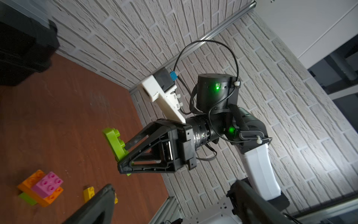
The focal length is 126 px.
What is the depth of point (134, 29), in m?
0.579
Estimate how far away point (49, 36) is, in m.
0.278
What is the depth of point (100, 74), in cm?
70.1
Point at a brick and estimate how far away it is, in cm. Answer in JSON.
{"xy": [114, 143], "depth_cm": 16.7}
